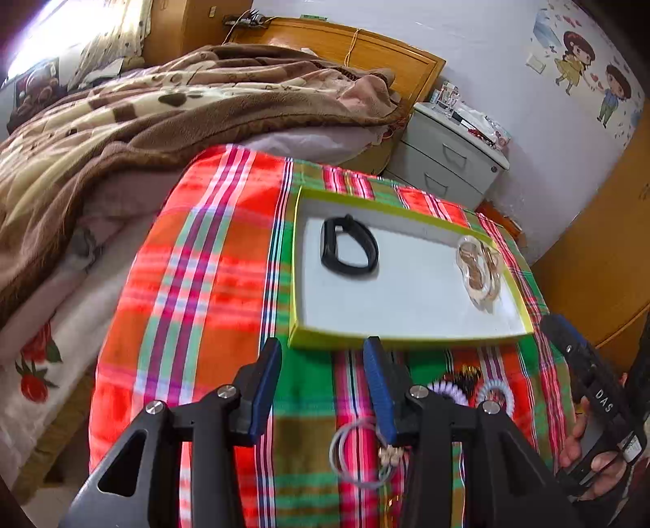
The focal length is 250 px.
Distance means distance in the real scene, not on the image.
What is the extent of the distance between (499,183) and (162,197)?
4.325ft

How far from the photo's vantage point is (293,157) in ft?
1.51

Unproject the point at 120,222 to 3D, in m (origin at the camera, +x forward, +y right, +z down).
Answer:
(0.280, -0.304, -0.085)

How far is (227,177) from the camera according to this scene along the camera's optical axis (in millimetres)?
260

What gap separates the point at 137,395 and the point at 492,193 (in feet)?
4.38

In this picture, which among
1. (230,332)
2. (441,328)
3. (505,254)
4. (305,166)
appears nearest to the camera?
(230,332)

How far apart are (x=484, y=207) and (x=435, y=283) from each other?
1010 mm

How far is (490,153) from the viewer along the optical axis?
0.64 metres

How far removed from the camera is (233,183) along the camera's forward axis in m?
0.25

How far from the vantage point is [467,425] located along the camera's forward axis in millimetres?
61

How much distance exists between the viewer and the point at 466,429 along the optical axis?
2.38 inches

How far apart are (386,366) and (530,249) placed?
5.072 ft

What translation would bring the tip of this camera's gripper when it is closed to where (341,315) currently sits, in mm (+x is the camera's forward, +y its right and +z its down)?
(66, 16, -6)

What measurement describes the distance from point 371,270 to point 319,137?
0.40 metres

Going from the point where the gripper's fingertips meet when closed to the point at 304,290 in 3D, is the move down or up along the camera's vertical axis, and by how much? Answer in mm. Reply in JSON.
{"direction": "up", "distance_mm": 26}

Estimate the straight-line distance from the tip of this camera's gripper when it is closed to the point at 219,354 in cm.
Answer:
7.4

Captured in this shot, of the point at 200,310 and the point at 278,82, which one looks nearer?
the point at 200,310

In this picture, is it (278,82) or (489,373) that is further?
(278,82)

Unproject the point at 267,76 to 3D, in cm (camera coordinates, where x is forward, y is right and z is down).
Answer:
(68.8, -20.3, -75.5)

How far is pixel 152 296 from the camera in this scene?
159mm

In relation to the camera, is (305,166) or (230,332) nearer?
(230,332)

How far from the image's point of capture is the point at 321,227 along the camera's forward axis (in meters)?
0.25

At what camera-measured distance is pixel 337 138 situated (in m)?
0.52

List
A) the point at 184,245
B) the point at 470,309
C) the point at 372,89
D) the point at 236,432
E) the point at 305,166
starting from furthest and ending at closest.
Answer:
the point at 372,89
the point at 305,166
the point at 470,309
the point at 184,245
the point at 236,432

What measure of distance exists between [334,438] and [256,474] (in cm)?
5.6

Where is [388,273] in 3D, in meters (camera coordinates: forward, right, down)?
(0.237, 0.065, -0.006)

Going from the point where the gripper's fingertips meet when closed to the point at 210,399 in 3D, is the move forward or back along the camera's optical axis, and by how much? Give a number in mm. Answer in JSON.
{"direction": "back", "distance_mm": 60}
